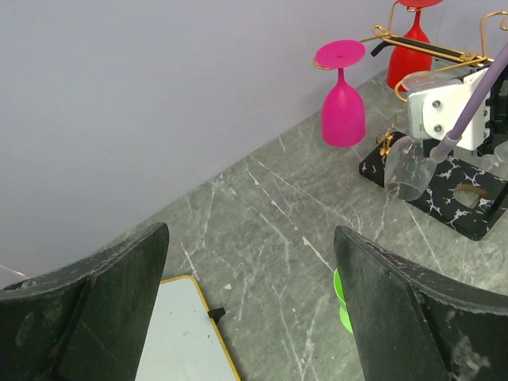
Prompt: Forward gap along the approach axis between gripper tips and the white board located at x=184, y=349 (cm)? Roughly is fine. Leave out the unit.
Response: 5

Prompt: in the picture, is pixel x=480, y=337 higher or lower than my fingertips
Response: lower

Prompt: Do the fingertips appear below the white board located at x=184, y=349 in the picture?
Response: no

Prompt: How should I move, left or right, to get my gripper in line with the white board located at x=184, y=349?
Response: left

